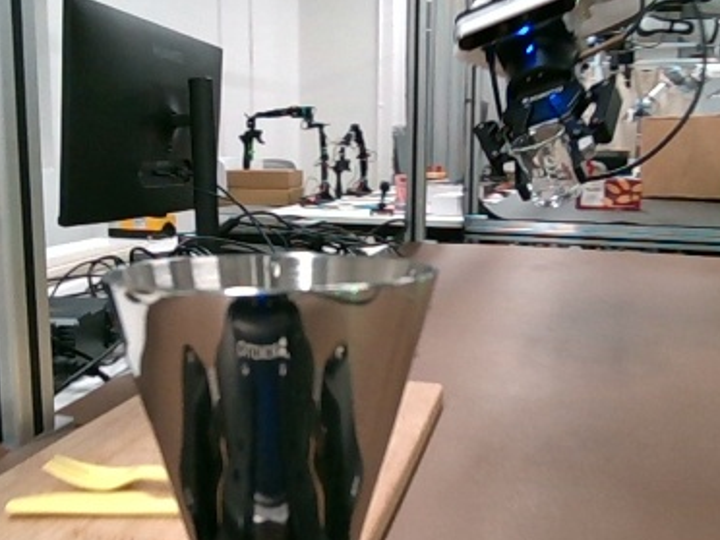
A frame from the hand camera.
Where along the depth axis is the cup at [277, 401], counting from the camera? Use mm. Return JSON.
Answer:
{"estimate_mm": 88}
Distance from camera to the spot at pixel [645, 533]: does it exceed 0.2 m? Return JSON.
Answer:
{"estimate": true}
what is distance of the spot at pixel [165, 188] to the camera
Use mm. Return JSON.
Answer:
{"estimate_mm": 1272}
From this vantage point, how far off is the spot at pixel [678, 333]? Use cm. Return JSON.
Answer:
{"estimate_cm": 89.4}
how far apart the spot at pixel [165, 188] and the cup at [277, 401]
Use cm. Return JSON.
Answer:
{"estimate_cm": 123.7}
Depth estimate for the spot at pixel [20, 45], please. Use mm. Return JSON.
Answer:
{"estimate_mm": 500}
